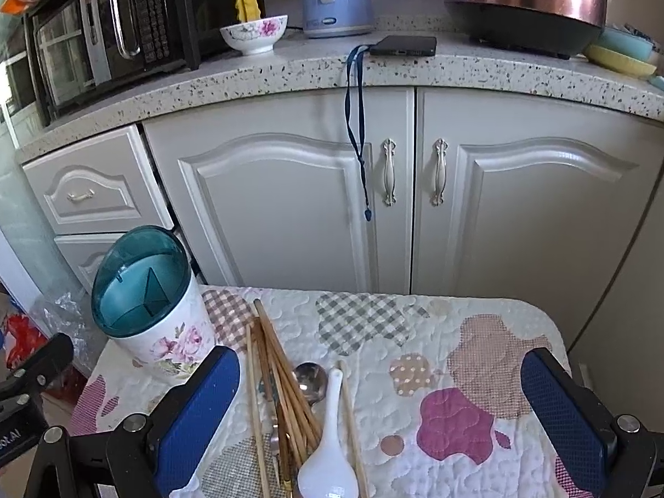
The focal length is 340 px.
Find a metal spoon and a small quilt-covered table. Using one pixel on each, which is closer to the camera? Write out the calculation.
Metal spoon: at (310, 382), depth ≈ 31.3 cm
Small quilt-covered table: at (470, 458), depth ≈ 25.9 cm
Comparison: 25.9 < 31.3
Closer to the camera: small quilt-covered table
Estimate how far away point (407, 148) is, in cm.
46.1
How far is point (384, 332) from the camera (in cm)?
37.2
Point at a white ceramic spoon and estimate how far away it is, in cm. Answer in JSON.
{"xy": [327, 469], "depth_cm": 24.3}
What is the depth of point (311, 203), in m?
0.533
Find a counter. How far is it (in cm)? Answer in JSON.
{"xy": [426, 69], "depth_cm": 36.3}
